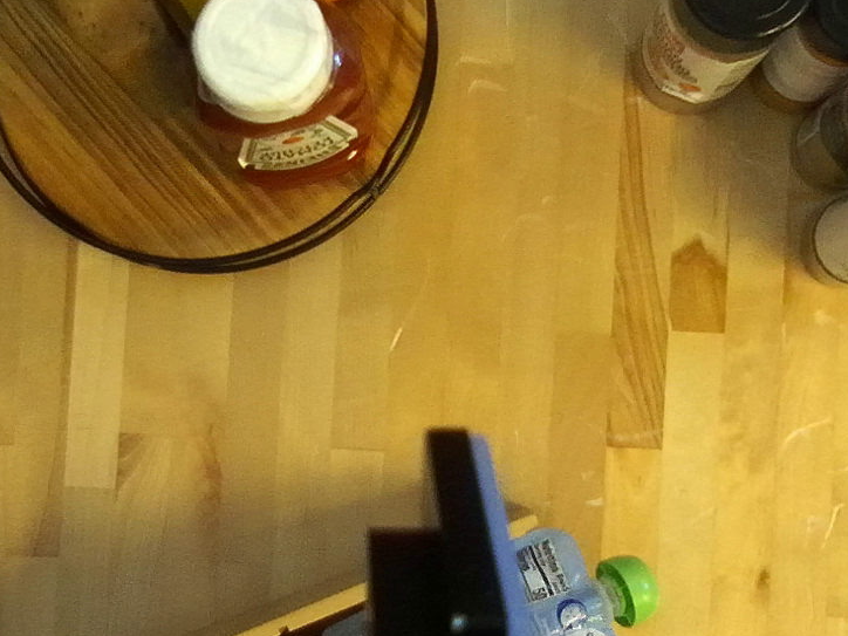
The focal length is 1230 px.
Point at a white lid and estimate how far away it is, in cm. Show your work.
Location: (261, 40)
Edge pixels: (194, 60), (330, 40)
Apparent size = sqrt((330 - 194)**2 + (60 - 40)**2) = 137 px
True size ~ 5.3 cm
Distance = focal length * true size / apparent size = 1230 * 5.3 / 137 = 47.6 cm
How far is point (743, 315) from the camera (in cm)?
62.6
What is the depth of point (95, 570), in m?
0.652
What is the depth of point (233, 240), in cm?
62.6
